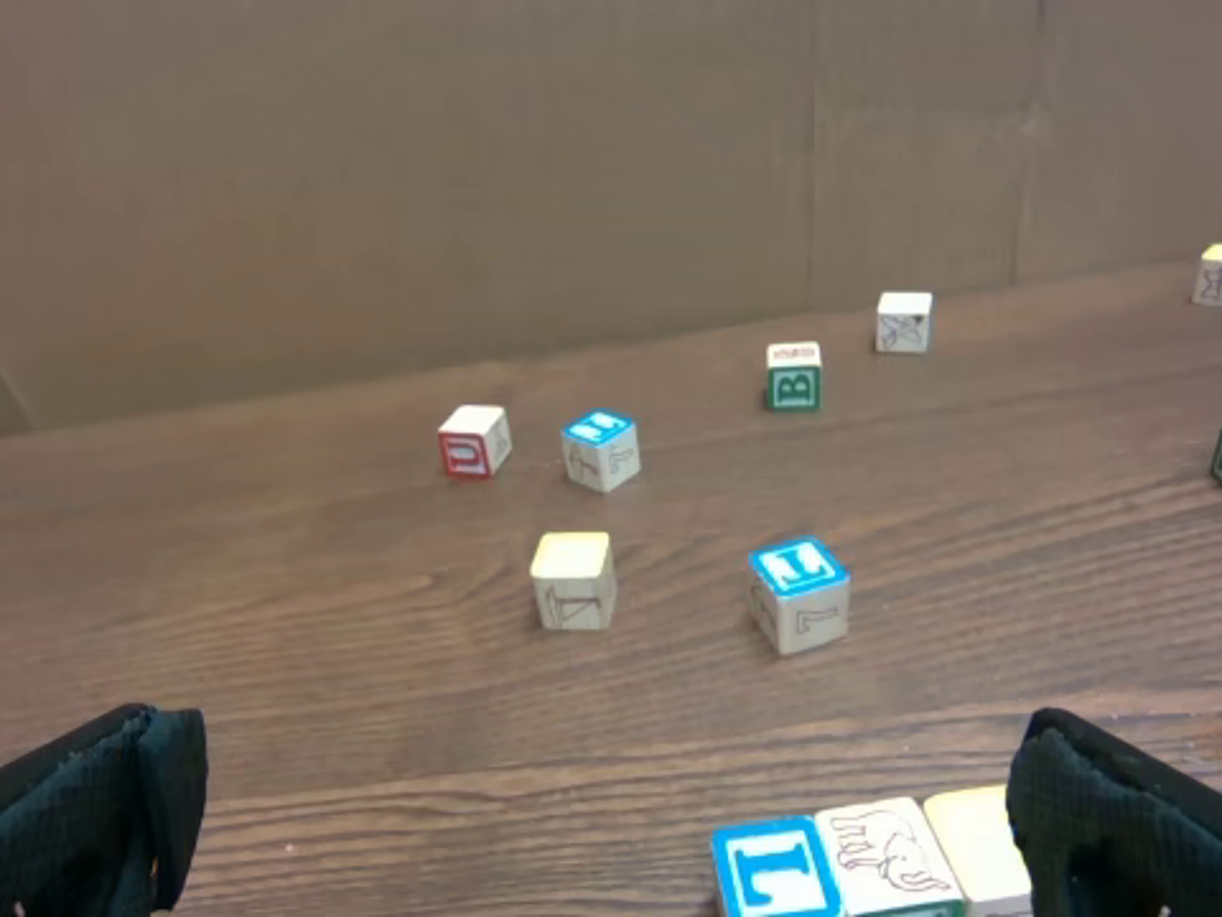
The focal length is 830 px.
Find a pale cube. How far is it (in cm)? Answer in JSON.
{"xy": [574, 569], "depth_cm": 33.8}
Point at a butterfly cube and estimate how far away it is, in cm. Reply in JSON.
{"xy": [602, 436], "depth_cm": 42.8}
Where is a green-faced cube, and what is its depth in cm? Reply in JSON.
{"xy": [793, 357], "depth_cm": 47.2}
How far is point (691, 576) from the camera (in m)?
0.37
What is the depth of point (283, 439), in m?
0.55
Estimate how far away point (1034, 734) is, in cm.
9.1
